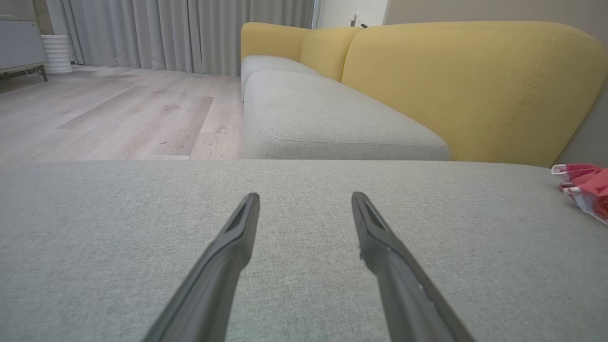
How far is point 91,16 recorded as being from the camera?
8.308 feet

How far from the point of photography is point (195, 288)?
0.201 feet

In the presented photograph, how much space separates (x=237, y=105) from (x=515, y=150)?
71.96 inches

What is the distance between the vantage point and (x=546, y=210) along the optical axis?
0.282 metres

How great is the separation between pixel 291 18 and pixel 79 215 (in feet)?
11.931

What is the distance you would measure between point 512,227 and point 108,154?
4.386ft

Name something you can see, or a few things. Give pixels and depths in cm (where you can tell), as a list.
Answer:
- yellow backrest (475, 86): 64.4 cm
- garment (587, 182)

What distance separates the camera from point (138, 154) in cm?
102.1

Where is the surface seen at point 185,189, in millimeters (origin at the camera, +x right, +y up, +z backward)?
(-124, -8, -242)

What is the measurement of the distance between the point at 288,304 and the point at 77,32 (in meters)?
4.054

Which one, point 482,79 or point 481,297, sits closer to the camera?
point 481,297

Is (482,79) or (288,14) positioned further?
(288,14)

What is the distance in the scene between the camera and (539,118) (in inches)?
21.95

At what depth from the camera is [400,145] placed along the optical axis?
0.589 m

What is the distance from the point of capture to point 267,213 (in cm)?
21.7

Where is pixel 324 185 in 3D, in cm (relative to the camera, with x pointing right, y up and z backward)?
(2.4, -0.5, -27.5)

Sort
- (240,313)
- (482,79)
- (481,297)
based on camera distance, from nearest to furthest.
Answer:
(240,313)
(481,297)
(482,79)

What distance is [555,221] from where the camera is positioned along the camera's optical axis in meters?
0.259
